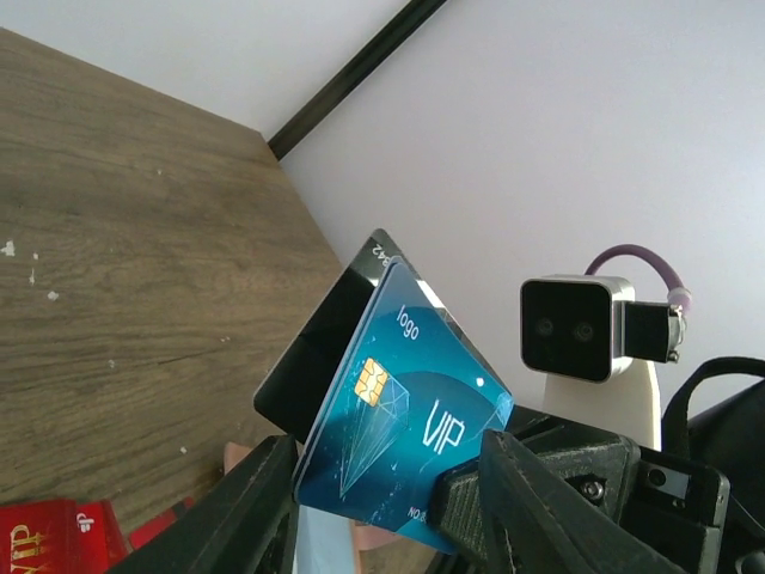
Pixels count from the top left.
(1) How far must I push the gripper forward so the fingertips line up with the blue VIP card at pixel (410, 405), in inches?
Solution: Looks like 1.2 in.
